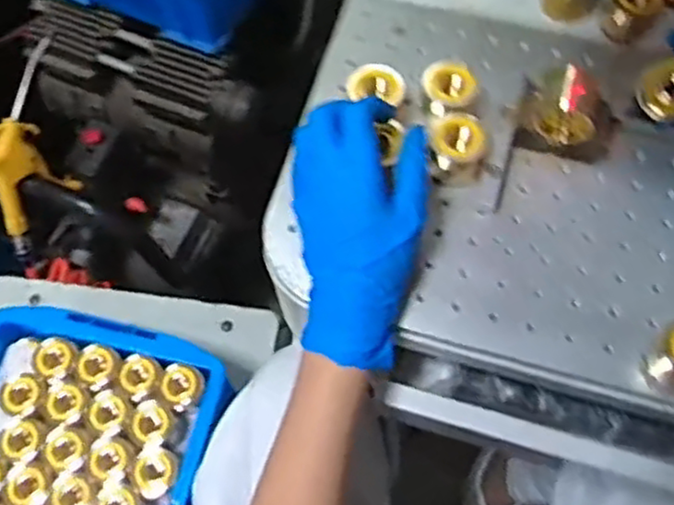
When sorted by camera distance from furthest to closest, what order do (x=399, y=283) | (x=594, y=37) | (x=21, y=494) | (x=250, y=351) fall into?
(x=250, y=351) > (x=21, y=494) > (x=594, y=37) > (x=399, y=283)

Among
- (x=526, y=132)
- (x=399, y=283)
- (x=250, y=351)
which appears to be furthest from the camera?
(x=250, y=351)

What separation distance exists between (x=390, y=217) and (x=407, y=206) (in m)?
0.012

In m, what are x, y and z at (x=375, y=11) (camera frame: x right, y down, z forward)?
(0.032, -0.199, 0.590)

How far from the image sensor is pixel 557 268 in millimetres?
495

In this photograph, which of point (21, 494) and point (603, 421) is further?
point (21, 494)

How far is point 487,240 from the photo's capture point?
0.503 meters

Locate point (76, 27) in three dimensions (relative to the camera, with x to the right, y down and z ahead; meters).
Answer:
(-0.324, -0.280, 0.886)

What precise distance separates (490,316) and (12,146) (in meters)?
0.551

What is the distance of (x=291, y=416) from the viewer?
441mm

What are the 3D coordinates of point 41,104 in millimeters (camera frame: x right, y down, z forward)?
(-401, -201, 968)

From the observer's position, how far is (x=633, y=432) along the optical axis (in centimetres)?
51.5

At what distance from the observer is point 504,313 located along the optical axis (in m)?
0.482

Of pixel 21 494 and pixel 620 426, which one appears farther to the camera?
pixel 21 494

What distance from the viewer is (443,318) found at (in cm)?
48.3

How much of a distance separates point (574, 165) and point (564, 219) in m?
0.046

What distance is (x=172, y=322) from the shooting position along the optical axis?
807mm

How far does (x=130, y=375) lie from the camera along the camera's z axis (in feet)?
2.164

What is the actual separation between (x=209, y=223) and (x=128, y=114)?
0.198 m

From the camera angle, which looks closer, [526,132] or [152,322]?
[526,132]

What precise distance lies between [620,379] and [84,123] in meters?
0.779

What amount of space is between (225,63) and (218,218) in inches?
11.08

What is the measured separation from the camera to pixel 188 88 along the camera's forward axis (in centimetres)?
84.1
